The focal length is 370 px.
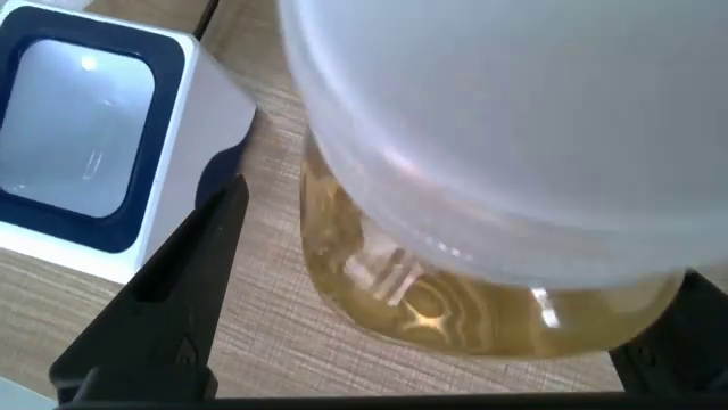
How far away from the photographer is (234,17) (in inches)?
8.70

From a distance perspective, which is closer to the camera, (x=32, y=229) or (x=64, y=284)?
(x=32, y=229)

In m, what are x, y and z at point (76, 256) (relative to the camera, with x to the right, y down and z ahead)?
(-0.102, 0.020, 0.132)

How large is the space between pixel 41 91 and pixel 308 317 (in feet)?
0.48

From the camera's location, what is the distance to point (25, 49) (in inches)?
5.84

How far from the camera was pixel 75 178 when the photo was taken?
13.9 centimetres

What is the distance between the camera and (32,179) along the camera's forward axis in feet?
0.47

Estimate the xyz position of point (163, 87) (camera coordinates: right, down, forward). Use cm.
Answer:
(-7.1, -4.1, 13.3)

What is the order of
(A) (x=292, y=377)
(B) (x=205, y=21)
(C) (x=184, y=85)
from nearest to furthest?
(C) (x=184, y=85), (A) (x=292, y=377), (B) (x=205, y=21)

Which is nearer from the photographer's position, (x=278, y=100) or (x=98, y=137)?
(x=98, y=137)

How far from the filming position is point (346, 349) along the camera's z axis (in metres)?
0.17

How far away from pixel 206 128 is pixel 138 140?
0.02 metres

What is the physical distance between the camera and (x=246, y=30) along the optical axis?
21.8 centimetres

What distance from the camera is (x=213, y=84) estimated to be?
13.9cm

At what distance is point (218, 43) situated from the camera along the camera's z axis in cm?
21.5

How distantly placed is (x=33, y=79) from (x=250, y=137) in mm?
90

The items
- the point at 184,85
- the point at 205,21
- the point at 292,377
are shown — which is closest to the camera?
the point at 184,85

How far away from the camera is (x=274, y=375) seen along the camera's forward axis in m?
0.17

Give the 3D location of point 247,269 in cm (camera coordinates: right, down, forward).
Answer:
(-5.7, 3.4, 18.8)

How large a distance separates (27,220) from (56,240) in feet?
0.05

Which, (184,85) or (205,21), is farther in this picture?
(205,21)

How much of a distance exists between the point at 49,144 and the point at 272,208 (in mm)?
94
